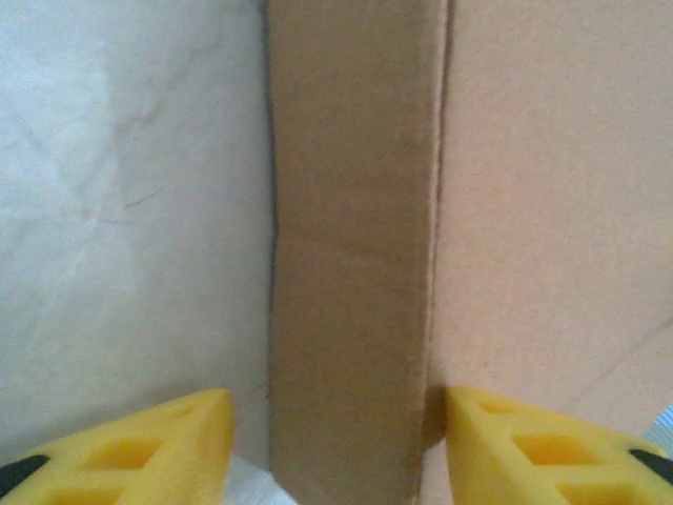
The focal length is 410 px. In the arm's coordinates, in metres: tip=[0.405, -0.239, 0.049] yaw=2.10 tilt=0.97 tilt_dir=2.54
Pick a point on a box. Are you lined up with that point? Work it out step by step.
Box: at (475, 174)
Spot straight below the gripper: (334, 410)
Gap right in the picture ≈ 0.019 m
Gap up in the picture ≈ 0.053 m
Picture right, in the arm's axes = (cos(yaw), sin(yaw)) = (cos(2.10), sin(2.10)) = (-0.505, 0.863)
Picture up, in the arm's axes = (-sin(yaw), cos(yaw)) = (-0.863, -0.505)
Move = gap right · picture right + gap up · picture up = 0.019 · (-0.505, 0.863) + 0.053 · (-0.863, -0.505) = (-0.055, -0.010) m
Target = tip + move = (0.405, -0.239) + (-0.055, -0.010) = (0.350, -0.249) m
Length of the move = √((-0.055)² + (-0.010)²) = 0.056 m
Lined up (within 0.02 m)? 0.056 ≥ 0.02, so no
